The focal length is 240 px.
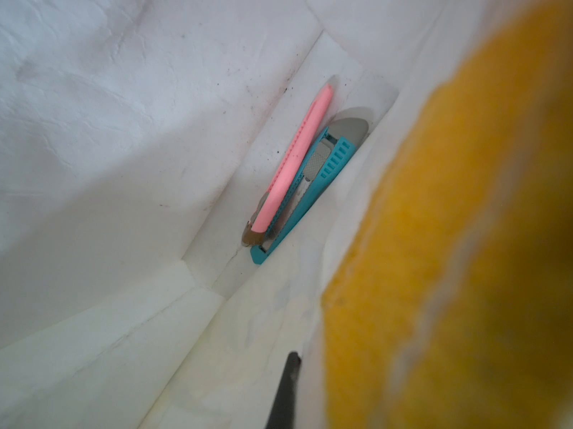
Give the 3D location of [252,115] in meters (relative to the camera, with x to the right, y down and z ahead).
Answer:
(-0.032, -0.089, 0.238)

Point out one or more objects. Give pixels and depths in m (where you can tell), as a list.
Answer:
- teal knife (317, 185): 0.229 m
- pink knife (298, 159): 0.233 m
- yellow handle (484, 260)

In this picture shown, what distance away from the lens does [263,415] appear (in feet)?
0.62

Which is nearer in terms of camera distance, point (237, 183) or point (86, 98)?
point (86, 98)

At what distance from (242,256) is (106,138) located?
0.504 ft

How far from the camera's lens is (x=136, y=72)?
0.16 meters

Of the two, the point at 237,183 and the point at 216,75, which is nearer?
the point at 216,75

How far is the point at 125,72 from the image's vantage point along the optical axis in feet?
0.51

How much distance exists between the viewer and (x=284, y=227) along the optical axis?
0.25 metres

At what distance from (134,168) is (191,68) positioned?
8.2 cm

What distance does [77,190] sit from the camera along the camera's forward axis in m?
0.17

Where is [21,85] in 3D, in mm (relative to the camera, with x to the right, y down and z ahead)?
(-126, -58, 126)

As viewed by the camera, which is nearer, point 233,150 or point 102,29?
point 102,29

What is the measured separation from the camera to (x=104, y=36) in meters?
0.14

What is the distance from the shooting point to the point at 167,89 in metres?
0.18

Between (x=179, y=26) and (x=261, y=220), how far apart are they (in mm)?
150

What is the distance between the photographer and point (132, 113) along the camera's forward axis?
0.563ft

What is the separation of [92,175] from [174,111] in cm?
7.0
